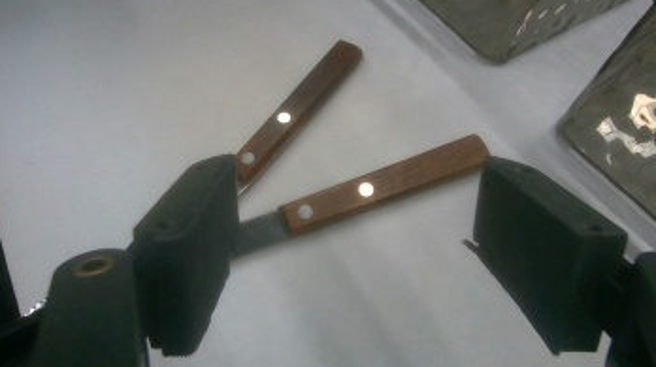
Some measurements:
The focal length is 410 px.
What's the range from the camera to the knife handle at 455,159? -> 18.4 centimeters
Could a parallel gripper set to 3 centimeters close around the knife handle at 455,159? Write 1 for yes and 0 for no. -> 1
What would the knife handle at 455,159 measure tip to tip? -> 9.6 centimeters
